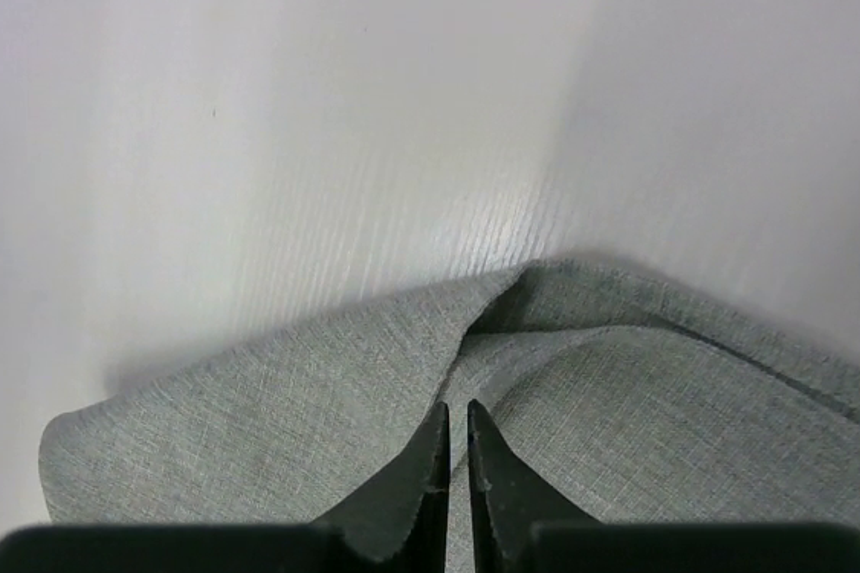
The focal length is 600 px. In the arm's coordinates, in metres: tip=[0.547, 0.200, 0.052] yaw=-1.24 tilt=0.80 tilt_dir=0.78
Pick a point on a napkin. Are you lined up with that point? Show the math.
Napkin: pixel (666, 434)
Spot straight below the gripper: (485, 393)
Error right in the image ≈ 0.048 m
Error up in the image ≈ -0.010 m
Image right, in the arm's axes = (cos(yaw), sin(yaw)) = (cos(-1.24), sin(-1.24)) = (0.325, -0.946)
Image up, in the arm's axes = (-sin(yaw), cos(yaw)) = (0.946, 0.325)
Move = error right · image right + error up · image up = 0.048 · (0.325, -0.946) + (-0.010) · (0.946, 0.325) = (0.006, -0.049) m
Goal = tip + move = (0.547, 0.200) + (0.006, -0.049) = (0.553, 0.151) m
Distance to move = √(0.006² + (-0.049)²) = 0.049 m
Lined up (within 0.02 m)? 0.049 ≥ 0.02, so no
